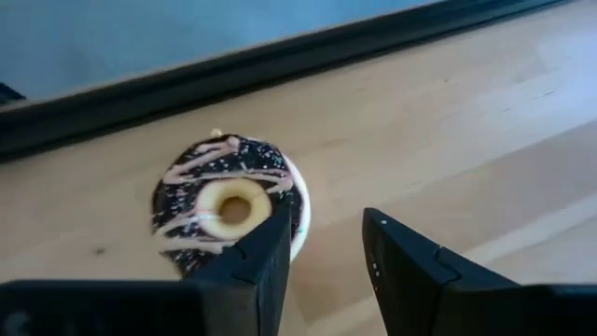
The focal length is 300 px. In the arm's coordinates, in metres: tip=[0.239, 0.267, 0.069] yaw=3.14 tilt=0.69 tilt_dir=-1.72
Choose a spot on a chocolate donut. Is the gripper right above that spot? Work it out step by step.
Chocolate donut: at (225, 200)
Spot straight below the gripper: (304, 244)
Offset right in the picture ≈ -0.044 m
Offset up in the picture ≈ 0.019 m
Picture right, in the arm's axes = (cos(yaw), sin(yaw)) = (cos(3.14), sin(3.14)) = (-1.000, 0.002)
Picture up, in the arm's axes = (-sin(yaw), cos(yaw)) = (-0.002, -1.000)
Move = offset right × picture right + offset up × picture up = -0.044 × (-1.000, 0.002) + 0.019 × (-0.002, -1.000) = (0.044, -0.019) m
Goal = tip + move = (0.239, 0.267) + (0.044, -0.019) = (0.283, 0.248) m
Length of the move = √(0.044² + (-0.019)²) = 0.048 m
Lined up (within 0.02 m)? 0.048 ≥ 0.02, so no
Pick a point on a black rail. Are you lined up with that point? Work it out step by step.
Black rail: at (281, 65)
Spot straight below the gripper: (304, 244)
Offset right in the picture ≈ -0.017 m
Offset up in the picture ≈ 0.110 m
Picture right, in the arm's axes = (cos(yaw), sin(yaw)) = (cos(3.14), sin(3.14)) = (-1.000, 0.002)
Picture up, in the arm's axes = (-sin(yaw), cos(yaw)) = (-0.002, -1.000)
Move = offset right × picture right + offset up × picture up = -0.017 × (-1.000, 0.002) + 0.110 × (-0.002, -1.000) = (0.017, -0.110) m
Goal = tip + move = (0.239, 0.267) + (0.017, -0.110) = (0.256, 0.157) m
Length of the move = √(0.017² + (-0.110)²) = 0.111 m
Lined up (within 0.02 m)? 0.111 ≥ 0.02, so no
